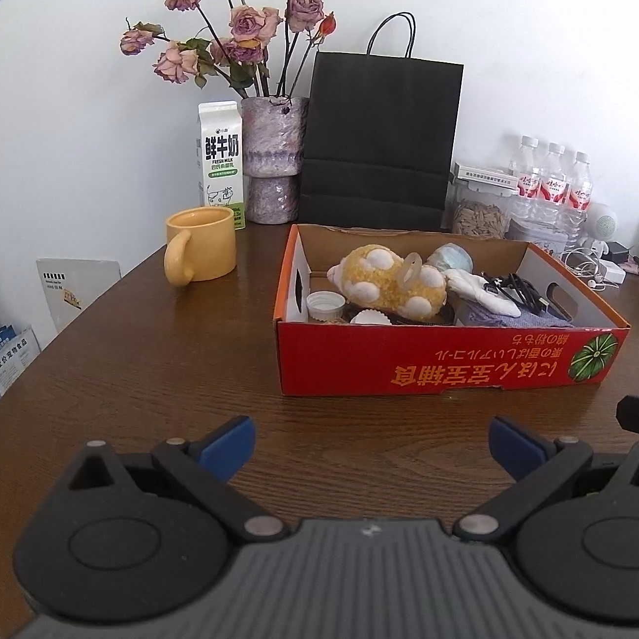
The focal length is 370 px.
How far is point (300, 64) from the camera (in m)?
0.56
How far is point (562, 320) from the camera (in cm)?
32.3
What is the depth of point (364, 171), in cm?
58.9
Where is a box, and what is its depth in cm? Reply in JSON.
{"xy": [321, 358], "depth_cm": 26.4}
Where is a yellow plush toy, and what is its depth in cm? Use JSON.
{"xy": [373, 275], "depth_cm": 32.5}
